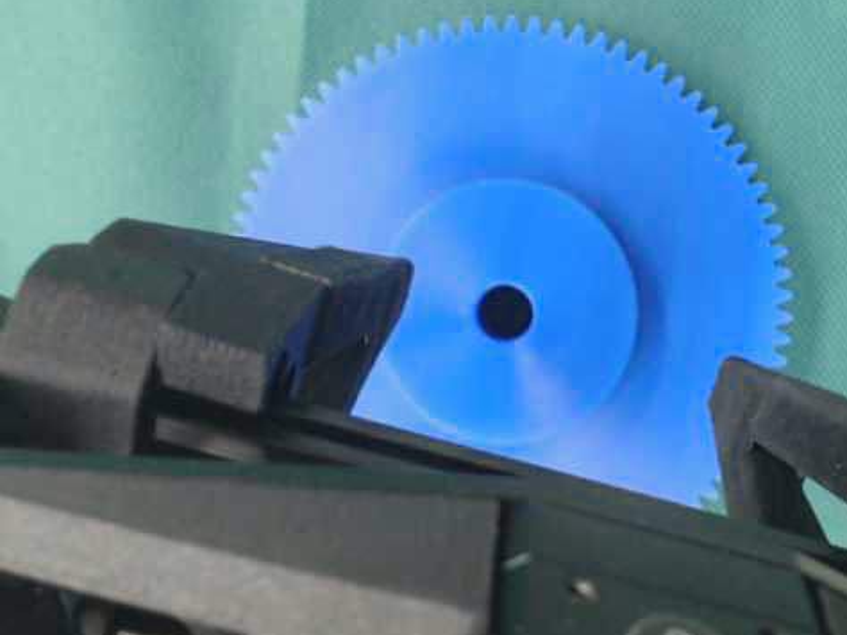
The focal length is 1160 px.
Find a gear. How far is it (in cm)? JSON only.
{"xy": [585, 229], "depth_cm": 22.1}
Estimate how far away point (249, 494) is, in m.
0.096
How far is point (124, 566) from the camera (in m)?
0.091
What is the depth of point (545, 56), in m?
0.216
